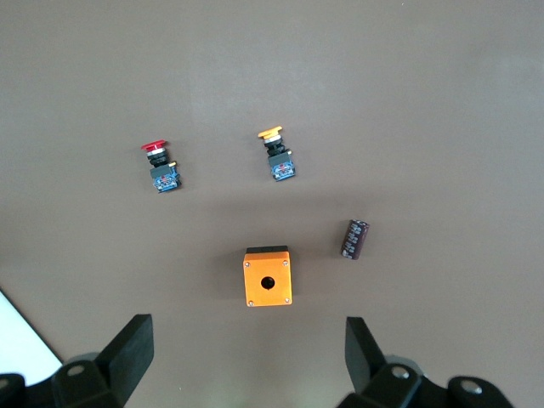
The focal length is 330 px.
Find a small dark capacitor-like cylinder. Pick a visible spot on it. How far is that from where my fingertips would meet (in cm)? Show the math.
Where the fingertips would meet: pixel (252, 325), depth ≈ 16.4 cm
Small dark capacitor-like cylinder: pixel (358, 229), depth ≈ 53.5 cm
Forward = object depth - fingertip depth = 53.5 - 16.4 = 37.1 cm
Right of the fingertips ≈ 14.7 cm
Down from the fingertips ≈ -2.0 cm
Straight-line distance = √(forward² + right² + down²) = √(37.1² + 14.7² + (-2.0)²) = 40.0 cm
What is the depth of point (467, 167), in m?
0.535
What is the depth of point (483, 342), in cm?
60.2
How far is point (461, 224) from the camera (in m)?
0.556
